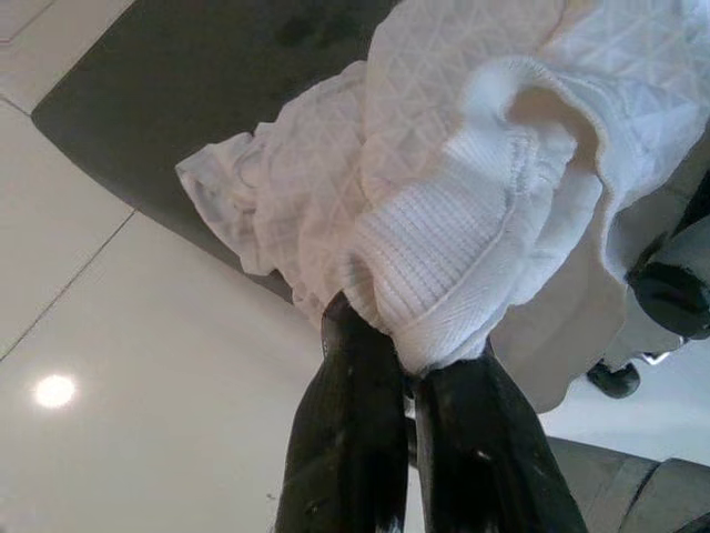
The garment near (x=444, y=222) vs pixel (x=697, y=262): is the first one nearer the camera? Yes.
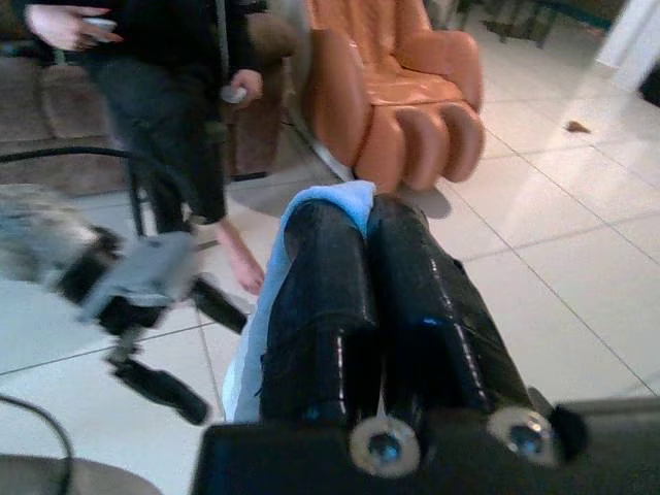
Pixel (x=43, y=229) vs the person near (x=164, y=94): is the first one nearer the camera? Yes.
